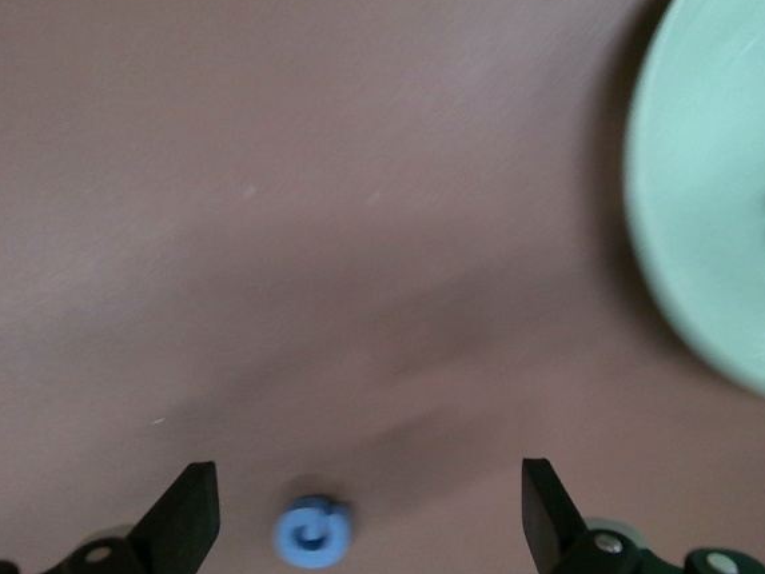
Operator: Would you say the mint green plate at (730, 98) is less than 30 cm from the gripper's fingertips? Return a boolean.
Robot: true
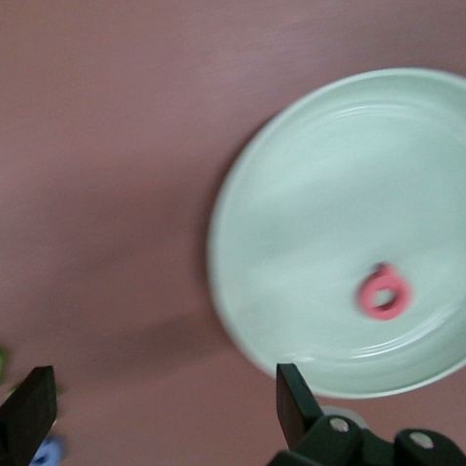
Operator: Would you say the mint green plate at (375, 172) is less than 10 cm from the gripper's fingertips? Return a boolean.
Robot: false
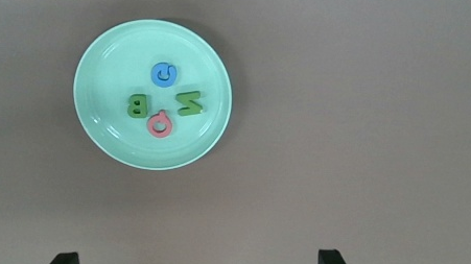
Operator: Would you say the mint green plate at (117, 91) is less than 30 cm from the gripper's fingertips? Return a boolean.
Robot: false
